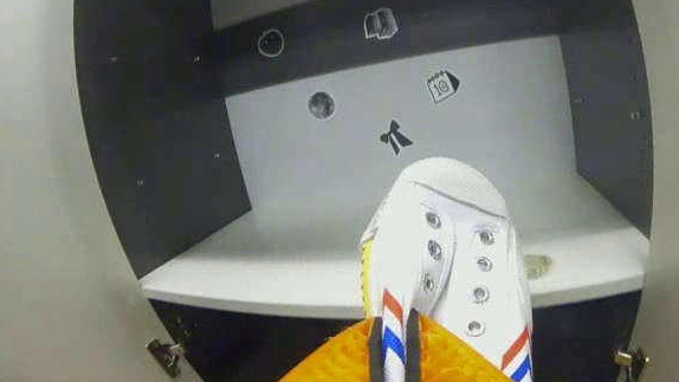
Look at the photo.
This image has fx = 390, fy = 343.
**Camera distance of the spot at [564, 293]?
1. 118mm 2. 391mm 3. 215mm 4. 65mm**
3.

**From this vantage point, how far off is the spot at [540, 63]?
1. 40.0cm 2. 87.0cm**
1.

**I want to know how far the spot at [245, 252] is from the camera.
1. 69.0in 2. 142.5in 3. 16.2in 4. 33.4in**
3.

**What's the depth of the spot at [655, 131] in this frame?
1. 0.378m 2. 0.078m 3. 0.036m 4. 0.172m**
4.

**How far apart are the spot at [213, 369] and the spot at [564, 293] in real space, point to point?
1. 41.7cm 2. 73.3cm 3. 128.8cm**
1.

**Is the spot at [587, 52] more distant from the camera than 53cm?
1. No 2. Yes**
1.

